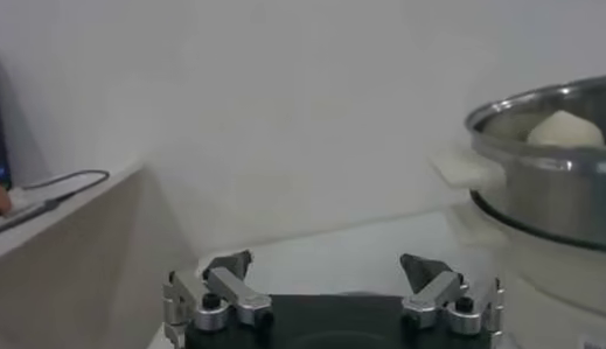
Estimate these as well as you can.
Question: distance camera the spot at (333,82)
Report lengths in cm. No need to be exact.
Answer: about 64 centimeters

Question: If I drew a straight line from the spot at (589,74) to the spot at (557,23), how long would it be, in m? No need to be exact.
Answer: about 0.10 meters

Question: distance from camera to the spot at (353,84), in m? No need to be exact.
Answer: about 0.64 meters

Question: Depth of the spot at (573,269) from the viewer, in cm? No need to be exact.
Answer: about 27 centimeters

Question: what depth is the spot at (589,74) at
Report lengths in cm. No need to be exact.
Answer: about 59 centimeters

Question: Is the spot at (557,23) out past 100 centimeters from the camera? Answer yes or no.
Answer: no

